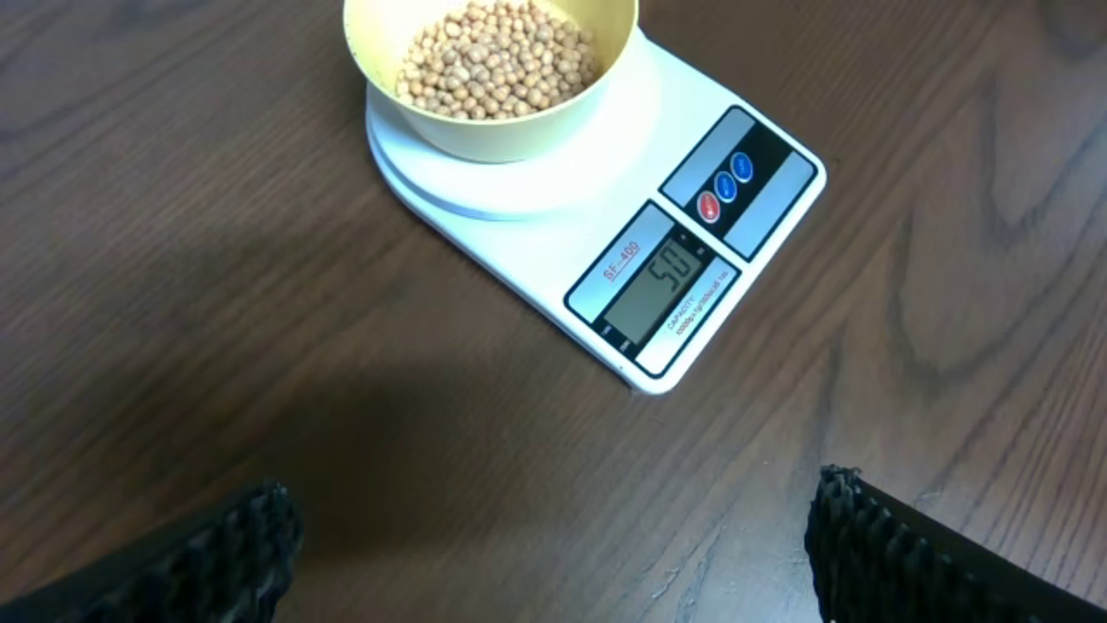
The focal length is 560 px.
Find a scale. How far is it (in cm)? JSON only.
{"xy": [628, 227], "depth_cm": 26.0}
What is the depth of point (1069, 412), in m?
0.253
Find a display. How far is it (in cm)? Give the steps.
Pixel: (675, 267)
Edges: (637, 277), (670, 305)
Size in the image = √((670 - 637)² + (305 - 277)²) = 43 px
Real size ≈ 1.9 cm
Distance from the camera = focal length · real size / size in the image = 560 · 1.9 / 43 = 24.7 cm
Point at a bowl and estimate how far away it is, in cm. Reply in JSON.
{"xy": [481, 147], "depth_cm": 23.0}
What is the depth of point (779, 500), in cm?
23.9
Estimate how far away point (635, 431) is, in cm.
24.8
